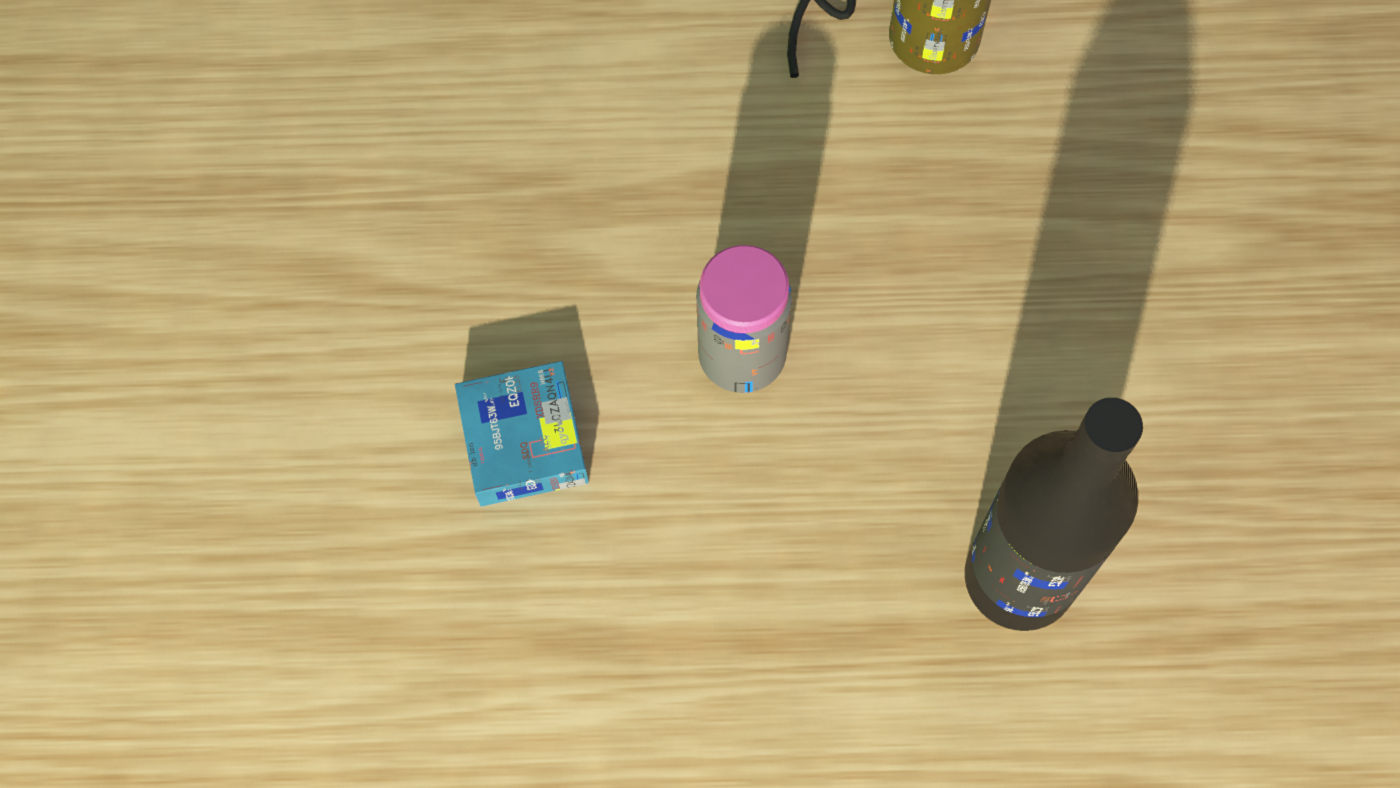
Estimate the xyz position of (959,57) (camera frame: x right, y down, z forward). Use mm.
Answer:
(192, -249, 1296)

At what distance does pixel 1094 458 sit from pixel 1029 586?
17.9cm

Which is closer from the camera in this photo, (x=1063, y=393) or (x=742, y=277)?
(x=742, y=277)

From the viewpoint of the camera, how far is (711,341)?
1159 millimetres

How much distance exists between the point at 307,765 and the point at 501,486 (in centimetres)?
22.1

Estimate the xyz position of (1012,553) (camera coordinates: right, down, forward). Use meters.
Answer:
(0.185, 0.095, 1.039)

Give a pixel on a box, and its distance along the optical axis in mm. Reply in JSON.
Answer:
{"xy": [520, 433], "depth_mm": 1189}

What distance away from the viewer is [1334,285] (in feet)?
4.115

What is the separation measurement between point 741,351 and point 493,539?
0.215 m

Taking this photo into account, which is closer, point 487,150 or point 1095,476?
point 1095,476

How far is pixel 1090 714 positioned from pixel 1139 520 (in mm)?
139

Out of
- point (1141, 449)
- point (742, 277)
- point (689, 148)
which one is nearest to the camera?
point (742, 277)

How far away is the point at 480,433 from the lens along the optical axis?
3.903ft

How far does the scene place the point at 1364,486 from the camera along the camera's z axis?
1.201 meters

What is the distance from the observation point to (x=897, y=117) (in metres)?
1.307

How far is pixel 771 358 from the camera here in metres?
1.181

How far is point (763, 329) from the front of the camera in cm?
113.4

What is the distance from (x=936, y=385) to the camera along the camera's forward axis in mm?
1231
